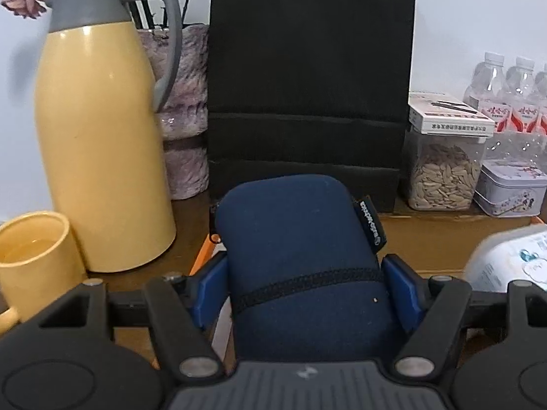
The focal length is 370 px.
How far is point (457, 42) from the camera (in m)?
0.525
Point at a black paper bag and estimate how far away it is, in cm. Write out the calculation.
Location: (308, 79)
Edges: (207, 75), (409, 88)
Apparent size = √((409 − 207)² + (88 − 75)²) = 202 px
Physical size ≈ 25.3 cm
Depth = focal length × physical size ÷ apparent size = 370 × 25.3 ÷ 202 = 46.3 cm
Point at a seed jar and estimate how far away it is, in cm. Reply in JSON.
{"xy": [444, 172], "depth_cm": 47.8}
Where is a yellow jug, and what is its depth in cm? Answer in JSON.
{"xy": [105, 133], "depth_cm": 30.1}
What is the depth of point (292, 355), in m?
0.114
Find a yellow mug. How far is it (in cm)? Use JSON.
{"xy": [26, 261], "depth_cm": 23.2}
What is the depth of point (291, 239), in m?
0.143
